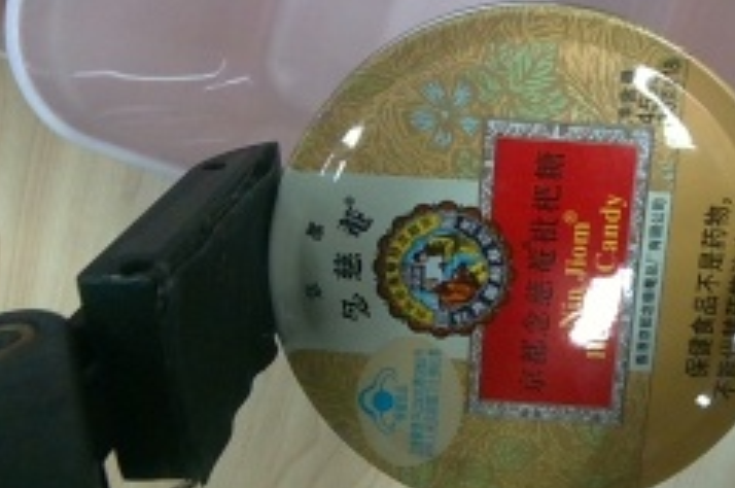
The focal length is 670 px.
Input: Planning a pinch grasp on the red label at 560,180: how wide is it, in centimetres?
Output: Just about 1.5 cm.
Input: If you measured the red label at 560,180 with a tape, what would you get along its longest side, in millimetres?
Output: Roughly 35 mm at its longest.
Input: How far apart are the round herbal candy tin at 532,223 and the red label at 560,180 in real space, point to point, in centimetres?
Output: About 0.7 cm, straight-line.
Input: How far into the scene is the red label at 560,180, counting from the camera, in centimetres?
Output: The camera is 8.4 cm from the red label at 560,180.
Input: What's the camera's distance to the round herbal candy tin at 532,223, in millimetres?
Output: About 85 mm.
